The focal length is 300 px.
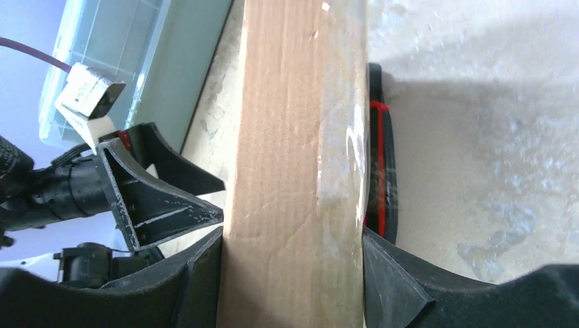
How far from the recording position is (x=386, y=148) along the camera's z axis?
0.839 feet

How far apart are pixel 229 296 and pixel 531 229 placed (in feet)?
0.629

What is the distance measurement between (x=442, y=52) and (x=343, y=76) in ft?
0.519

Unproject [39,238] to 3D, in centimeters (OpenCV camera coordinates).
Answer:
(-60.7, 16.8, 69.7)

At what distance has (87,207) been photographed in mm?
287

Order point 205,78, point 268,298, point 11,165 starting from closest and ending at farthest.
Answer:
point 268,298 → point 11,165 → point 205,78

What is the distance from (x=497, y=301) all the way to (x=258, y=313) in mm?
94

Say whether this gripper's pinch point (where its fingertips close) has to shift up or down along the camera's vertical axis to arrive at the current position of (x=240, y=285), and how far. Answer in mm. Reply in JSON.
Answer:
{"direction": "down", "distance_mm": 22}

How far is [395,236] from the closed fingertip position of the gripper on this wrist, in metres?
0.132

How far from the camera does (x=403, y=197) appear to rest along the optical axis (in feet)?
0.826

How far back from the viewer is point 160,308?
6.9 centimetres

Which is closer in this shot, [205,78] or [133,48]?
[133,48]

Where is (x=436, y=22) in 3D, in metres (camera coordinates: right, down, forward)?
(0.124, -0.128, 0.258)

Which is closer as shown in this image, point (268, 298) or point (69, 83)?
point (268, 298)

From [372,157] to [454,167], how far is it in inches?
2.53

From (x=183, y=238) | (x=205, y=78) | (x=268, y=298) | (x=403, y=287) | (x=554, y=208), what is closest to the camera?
(x=403, y=287)

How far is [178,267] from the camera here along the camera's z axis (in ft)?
0.281

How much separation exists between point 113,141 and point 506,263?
1.008 ft

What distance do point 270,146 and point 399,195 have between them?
0.161 meters

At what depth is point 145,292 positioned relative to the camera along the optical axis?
0.206ft

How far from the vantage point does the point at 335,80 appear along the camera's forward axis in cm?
14.0

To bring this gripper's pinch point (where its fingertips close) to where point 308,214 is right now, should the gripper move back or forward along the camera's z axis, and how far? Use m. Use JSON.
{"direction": "back", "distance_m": 0.022}

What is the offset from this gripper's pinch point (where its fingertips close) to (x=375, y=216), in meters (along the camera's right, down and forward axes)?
(0.069, 0.014, 0.100)

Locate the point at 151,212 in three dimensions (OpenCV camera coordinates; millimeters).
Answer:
(-130, 41, 269)

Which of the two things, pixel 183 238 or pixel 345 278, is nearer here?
pixel 345 278

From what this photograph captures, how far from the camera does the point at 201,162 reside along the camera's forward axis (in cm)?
51.9

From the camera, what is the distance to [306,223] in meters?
0.125
